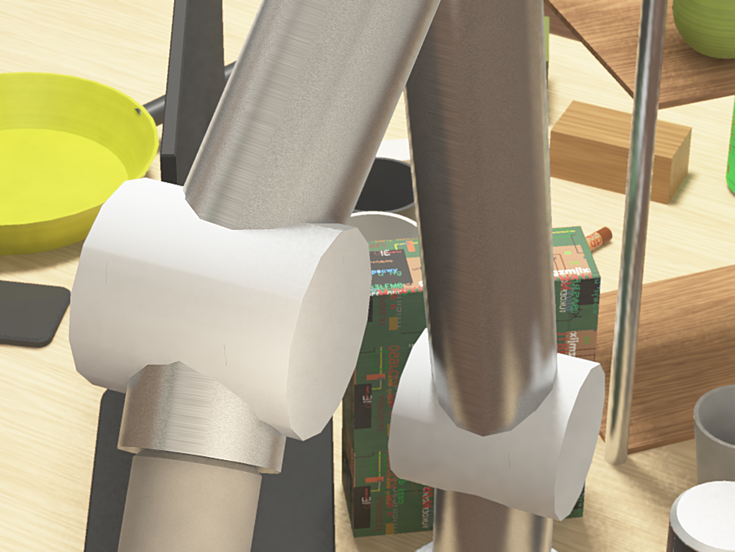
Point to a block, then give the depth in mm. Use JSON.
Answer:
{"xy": [604, 150], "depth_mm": 1982}

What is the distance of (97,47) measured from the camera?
219.6cm

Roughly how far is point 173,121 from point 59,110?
0.887 metres

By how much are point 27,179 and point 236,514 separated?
0.995m

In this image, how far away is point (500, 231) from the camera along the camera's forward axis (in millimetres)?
1286

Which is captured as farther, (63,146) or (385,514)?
(63,146)

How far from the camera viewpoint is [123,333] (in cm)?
105.1

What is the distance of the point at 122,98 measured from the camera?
6.681 ft

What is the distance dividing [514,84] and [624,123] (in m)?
0.801

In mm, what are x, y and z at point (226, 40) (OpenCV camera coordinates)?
(-130, -217, 2208)

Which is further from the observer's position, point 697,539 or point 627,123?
point 627,123

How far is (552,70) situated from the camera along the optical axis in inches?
85.29

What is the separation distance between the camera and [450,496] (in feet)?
4.811

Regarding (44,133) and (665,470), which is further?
(44,133)

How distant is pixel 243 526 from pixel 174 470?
0.040 meters

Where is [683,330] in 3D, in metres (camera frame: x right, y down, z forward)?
(0.242, 0.041, 1.831)

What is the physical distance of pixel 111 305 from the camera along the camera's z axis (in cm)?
104.9

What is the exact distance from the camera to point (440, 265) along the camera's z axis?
1.319 metres
